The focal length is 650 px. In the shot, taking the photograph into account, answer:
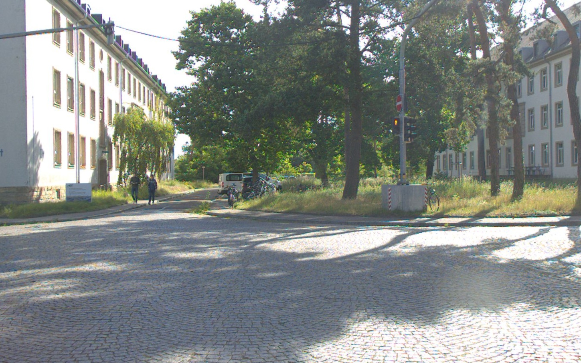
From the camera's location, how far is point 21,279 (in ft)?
33.4

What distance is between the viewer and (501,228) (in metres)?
17.9

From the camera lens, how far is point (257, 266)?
1120 centimetres

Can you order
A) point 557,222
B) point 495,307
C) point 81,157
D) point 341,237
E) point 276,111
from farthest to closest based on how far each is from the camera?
point 81,157 → point 276,111 → point 557,222 → point 341,237 → point 495,307

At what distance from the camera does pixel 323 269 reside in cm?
1070

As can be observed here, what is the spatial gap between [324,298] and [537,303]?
2548 mm

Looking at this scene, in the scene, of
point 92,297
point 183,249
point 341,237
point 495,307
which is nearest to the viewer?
point 495,307

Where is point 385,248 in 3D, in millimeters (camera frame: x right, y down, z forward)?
(1980, 1339, 13555)

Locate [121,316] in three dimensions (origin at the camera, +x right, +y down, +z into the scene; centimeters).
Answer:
(-184, 140, 713)

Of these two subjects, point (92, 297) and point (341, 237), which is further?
point (341, 237)

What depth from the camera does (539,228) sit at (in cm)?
1773

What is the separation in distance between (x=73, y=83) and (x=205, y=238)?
98.8ft

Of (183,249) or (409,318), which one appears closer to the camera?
(409,318)

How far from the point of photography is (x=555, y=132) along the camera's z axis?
2367 inches

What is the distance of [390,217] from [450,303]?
49.1 ft

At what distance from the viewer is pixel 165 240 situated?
1569 cm

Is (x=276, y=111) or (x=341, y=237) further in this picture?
(x=276, y=111)

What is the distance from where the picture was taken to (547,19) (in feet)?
69.1

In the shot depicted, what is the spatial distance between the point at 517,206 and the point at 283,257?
13678mm

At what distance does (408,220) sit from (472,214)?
240 cm

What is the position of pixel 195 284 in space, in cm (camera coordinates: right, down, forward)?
(-134, 139, 925)

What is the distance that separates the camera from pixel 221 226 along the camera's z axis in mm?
20475

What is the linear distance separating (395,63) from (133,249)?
60.8 feet
